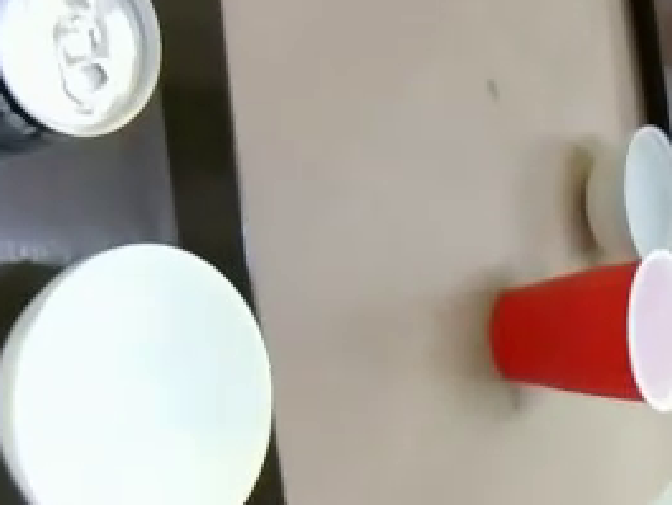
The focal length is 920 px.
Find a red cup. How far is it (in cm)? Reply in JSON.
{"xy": [612, 333], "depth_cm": 54.1}
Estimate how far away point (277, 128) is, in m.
0.47
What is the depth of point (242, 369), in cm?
36.2
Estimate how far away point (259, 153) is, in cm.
45.6
